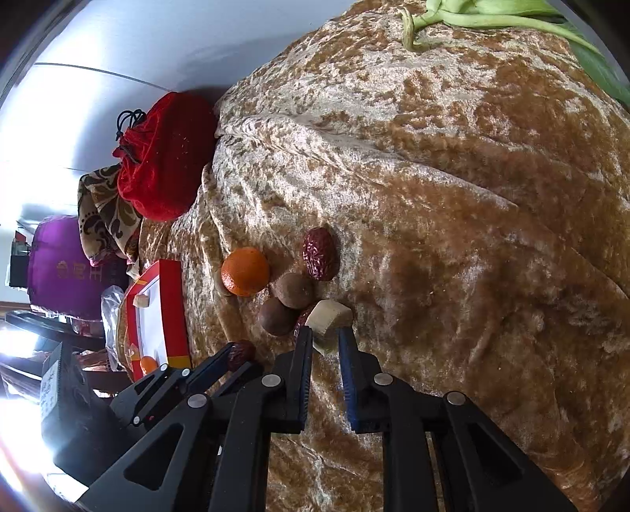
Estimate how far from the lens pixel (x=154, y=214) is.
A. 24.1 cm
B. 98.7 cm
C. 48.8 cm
A
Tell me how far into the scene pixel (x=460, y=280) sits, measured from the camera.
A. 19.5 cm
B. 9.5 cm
B
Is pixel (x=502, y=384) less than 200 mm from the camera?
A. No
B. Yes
B
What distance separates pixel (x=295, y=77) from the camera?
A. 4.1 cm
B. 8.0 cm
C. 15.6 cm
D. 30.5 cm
C
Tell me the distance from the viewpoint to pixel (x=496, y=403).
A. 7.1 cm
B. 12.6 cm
A
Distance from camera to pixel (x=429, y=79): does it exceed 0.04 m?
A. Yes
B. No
A
